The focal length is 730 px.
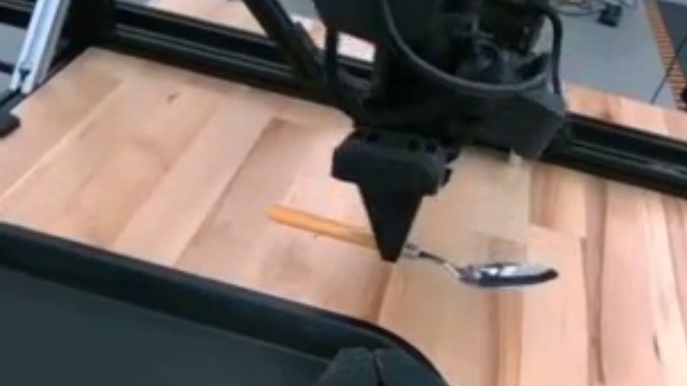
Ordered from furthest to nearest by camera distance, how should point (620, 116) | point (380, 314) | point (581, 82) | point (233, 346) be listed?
point (581, 82), point (620, 116), point (380, 314), point (233, 346)

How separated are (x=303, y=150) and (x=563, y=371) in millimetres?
275

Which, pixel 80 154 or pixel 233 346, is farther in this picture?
pixel 80 154

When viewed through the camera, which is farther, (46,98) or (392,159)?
(46,98)

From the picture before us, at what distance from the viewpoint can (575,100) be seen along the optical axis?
772 millimetres

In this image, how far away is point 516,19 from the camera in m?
0.435

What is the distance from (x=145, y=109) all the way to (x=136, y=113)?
12 millimetres

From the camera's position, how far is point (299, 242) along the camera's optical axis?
517 mm

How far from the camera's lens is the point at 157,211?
51.8cm

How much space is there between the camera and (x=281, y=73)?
2.249 ft

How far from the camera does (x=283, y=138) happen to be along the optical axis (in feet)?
2.048

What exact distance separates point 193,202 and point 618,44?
310.5 cm

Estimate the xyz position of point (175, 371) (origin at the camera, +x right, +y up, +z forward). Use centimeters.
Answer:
(-9.5, -10.1, 40.3)

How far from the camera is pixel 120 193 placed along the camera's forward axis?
528mm

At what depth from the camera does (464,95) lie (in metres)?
0.392

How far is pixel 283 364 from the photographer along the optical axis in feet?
1.380

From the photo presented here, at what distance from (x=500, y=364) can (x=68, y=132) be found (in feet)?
1.231

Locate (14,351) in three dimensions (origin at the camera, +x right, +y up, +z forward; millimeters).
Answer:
(-185, -89, 395)

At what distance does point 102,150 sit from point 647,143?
0.484 m

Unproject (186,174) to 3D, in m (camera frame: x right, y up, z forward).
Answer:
(-0.121, 0.013, 0.560)

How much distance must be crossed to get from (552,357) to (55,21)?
19.48 inches

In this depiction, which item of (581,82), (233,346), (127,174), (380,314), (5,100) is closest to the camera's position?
(233,346)

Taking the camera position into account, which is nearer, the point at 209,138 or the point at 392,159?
the point at 392,159
